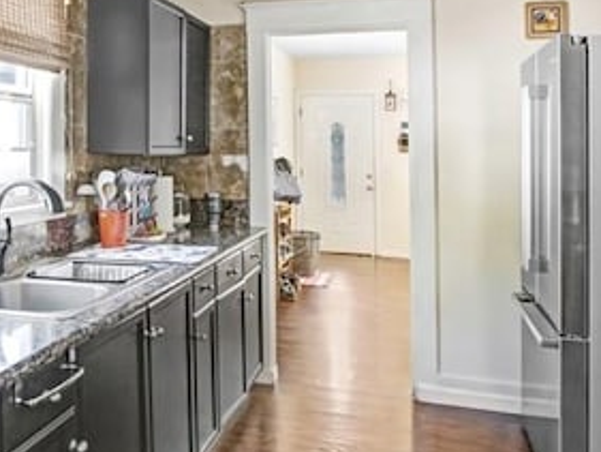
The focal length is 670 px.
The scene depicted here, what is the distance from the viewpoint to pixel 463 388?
3.95 m

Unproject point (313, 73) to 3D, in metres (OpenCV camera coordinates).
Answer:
(0.15, -1.93, 8.48)

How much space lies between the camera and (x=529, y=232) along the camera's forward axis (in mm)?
3252

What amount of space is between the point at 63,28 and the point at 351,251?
616 cm

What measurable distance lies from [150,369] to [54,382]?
635 millimetres

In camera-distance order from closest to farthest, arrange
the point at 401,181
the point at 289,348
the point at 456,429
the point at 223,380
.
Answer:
1. the point at 223,380
2. the point at 456,429
3. the point at 289,348
4. the point at 401,181

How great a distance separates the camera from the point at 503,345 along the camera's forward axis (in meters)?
3.89

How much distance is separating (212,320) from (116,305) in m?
0.98

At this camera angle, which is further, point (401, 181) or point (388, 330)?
point (401, 181)

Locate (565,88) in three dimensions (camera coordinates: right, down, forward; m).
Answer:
(0.96, -0.51, 2.59)

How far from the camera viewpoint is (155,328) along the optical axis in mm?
2251

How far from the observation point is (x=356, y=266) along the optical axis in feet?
25.7

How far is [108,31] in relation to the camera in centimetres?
302

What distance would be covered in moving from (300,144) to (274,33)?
4.76 metres

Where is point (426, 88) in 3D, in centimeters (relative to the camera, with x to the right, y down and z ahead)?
(68, -76, 378)

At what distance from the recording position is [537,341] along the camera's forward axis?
117 inches

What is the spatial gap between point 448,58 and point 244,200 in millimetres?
1394

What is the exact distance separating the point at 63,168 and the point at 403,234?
589cm

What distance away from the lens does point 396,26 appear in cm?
375

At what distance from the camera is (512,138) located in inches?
147

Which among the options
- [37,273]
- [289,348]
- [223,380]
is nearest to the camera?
[37,273]

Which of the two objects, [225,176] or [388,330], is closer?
[225,176]

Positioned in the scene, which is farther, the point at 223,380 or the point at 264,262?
the point at 264,262
